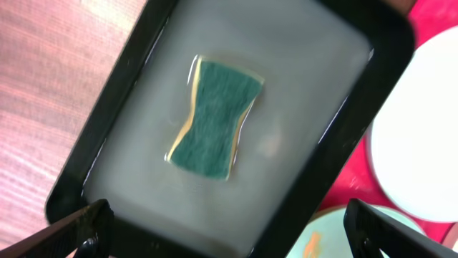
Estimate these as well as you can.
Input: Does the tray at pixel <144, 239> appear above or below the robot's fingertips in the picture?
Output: below
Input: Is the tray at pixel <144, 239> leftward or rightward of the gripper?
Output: left
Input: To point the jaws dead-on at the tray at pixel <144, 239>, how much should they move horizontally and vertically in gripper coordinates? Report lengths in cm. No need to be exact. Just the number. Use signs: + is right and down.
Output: (-8, 11)
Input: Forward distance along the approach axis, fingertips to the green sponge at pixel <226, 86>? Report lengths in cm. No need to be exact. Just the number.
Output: 10
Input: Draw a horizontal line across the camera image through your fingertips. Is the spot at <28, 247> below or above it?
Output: below
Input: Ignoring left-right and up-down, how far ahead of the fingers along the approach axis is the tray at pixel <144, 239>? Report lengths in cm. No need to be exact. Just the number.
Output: 7
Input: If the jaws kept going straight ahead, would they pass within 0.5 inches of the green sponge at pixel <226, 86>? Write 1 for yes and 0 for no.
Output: 0
